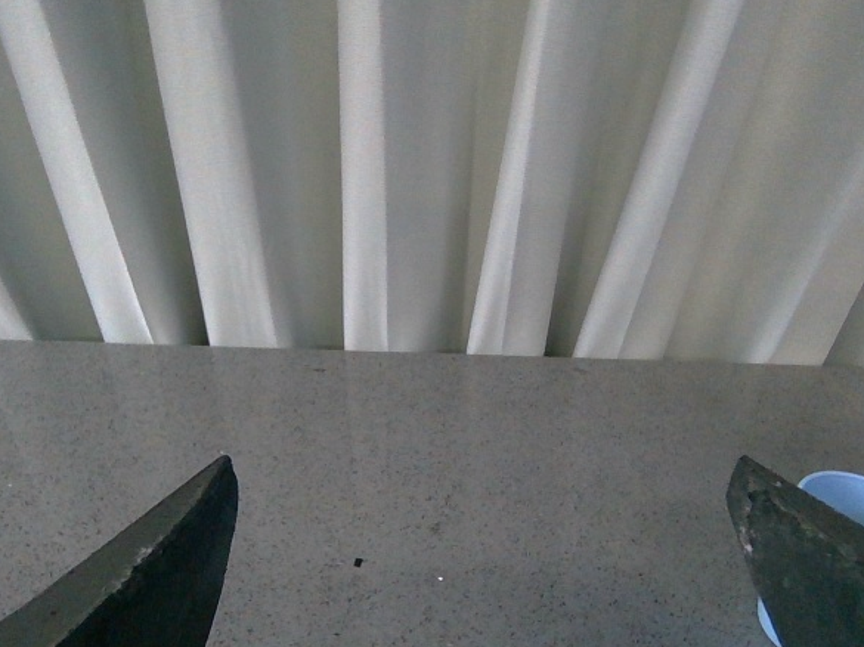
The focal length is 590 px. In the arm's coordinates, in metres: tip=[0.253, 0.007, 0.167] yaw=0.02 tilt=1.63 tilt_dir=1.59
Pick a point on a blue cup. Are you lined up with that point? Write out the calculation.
Blue cup: at (854, 501)
Spot straight below the gripper: below the image
Error right in the image ~ 0.254 m
Error up in the image ~ 0.189 m
Image right, in the arm's axes = (cos(yaw), sin(yaw)) = (cos(0.02), sin(0.02)) = (1.000, 0.020)
Image up, in the arm's axes = (-sin(yaw), cos(yaw)) = (-0.020, 1.000)
Move = error right * image right + error up * image up = 0.254 * (1.000, 0.020) + 0.189 * (-0.020, 1.000) = (0.250, 0.194) m
Target = tip + move = (0.253, 0.007) + (0.250, 0.194) = (0.503, 0.201) m
Distance to move = sqrt(0.250**2 + 0.194**2) = 0.316 m
Lined up (within 0.02 m)? 0.316 >= 0.02, so no
